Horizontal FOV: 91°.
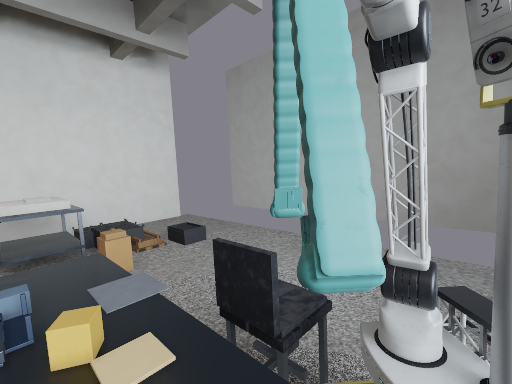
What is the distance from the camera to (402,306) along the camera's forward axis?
2.640ft

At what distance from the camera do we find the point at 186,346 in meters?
0.586

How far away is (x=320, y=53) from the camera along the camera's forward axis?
0.153m

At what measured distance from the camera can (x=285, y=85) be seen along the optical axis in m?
0.295

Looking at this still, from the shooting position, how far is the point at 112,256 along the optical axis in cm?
312.5

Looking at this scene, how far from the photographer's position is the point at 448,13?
428.7 centimetres

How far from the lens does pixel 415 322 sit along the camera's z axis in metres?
0.770

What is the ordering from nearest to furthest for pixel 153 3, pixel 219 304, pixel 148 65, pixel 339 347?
pixel 219 304 → pixel 339 347 → pixel 153 3 → pixel 148 65

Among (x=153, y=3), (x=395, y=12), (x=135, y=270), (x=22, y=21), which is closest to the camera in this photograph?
(x=395, y=12)

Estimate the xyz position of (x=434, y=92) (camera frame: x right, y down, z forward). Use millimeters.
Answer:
(3221, -1795, 4529)

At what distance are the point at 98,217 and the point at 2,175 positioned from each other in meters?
1.769

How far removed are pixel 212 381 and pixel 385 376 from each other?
1.782 ft

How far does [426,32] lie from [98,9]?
5578 millimetres

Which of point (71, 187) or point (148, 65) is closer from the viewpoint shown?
point (71, 187)

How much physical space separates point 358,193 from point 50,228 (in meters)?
6.553

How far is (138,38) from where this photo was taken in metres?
4.772

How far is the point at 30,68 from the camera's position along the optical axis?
480.1cm

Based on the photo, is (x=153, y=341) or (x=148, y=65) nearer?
(x=153, y=341)

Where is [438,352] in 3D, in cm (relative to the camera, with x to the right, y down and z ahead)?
(55.1, 48.5, 75.8)

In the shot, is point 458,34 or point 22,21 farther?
point 22,21

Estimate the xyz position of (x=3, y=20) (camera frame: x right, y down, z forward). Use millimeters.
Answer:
(-4549, -3090, 4523)

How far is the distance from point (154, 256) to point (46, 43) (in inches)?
190.39

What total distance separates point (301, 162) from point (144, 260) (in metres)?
4.473
